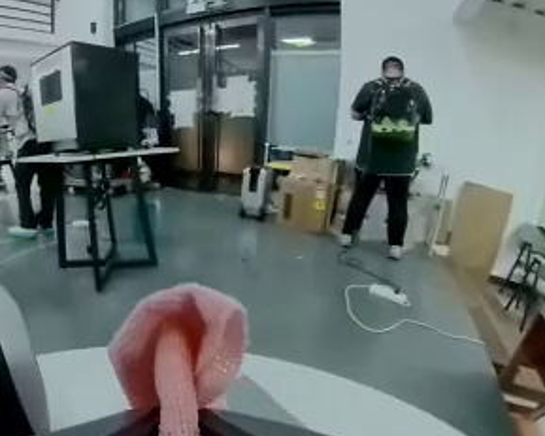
| the spot at (263,87) z-depth | 3.85 m. |
| farther from camera (the spot at (425,284) vs the spot at (323,201)) | The spot at (323,201). |
| depth to the spot at (255,238) | 2.56 m. |
| distance camera to the spot at (174,134) | 4.30 m. |
| depth of the spot at (108,19) | 3.81 m. |
| depth of the spot at (444,248) | 3.15 m. |
